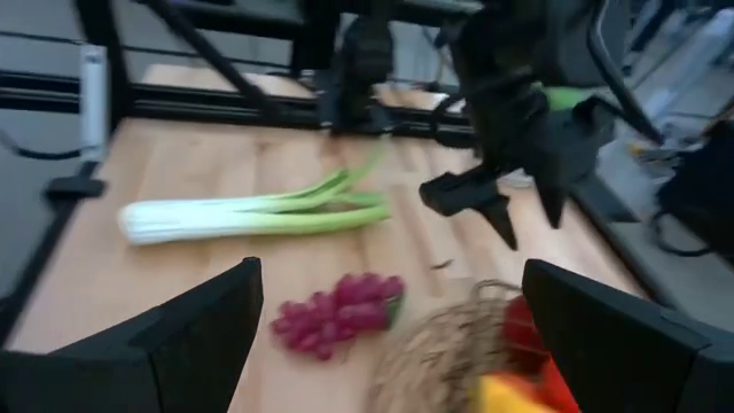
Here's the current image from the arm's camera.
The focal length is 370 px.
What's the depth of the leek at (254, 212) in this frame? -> around 43.3 cm
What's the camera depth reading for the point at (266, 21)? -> around 81.4 cm
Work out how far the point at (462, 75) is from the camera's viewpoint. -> around 31.4 cm
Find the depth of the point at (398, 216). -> around 52.4 cm
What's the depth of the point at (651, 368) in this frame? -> around 6.7 cm
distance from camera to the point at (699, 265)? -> around 191.2 cm
